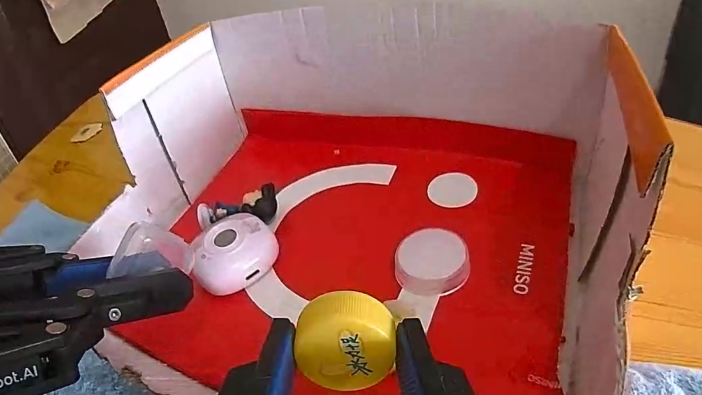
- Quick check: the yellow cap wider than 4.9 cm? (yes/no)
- no
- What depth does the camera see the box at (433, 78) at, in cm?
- approximately 25 cm
